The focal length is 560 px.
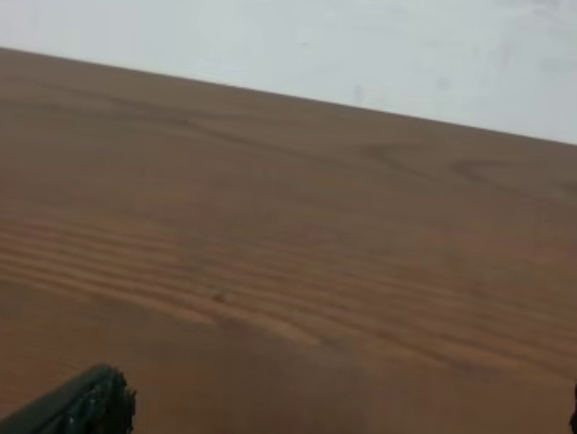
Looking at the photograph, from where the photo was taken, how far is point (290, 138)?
1.738 feet

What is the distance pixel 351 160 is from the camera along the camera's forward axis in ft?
1.65

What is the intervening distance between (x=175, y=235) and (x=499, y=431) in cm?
23.9

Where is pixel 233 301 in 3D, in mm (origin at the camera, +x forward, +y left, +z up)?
(344, 32, -50)

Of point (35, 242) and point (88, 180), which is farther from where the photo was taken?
point (88, 180)

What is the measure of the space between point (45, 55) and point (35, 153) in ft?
0.75

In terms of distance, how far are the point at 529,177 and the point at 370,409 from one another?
0.32m

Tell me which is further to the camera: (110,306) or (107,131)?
(107,131)

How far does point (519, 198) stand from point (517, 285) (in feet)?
0.41

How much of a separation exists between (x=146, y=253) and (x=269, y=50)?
1.000ft

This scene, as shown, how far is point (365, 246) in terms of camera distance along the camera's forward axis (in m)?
0.40

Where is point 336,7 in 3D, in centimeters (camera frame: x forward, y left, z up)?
(55.5, -4.9, 21.2)

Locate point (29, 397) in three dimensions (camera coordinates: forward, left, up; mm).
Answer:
(284, 122, -86)

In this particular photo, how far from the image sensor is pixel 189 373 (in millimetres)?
299

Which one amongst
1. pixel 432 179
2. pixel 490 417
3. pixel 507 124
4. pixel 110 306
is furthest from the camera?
pixel 507 124

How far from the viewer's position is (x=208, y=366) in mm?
303

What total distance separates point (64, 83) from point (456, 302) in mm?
455

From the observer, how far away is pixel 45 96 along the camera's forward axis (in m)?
0.56

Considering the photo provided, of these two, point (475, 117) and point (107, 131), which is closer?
point (107, 131)

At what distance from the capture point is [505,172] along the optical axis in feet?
1.66

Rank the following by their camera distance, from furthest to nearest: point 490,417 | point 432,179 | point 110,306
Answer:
point 432,179 > point 110,306 > point 490,417

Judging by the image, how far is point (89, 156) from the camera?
0.47 metres

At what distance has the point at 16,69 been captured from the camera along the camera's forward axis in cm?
61.2
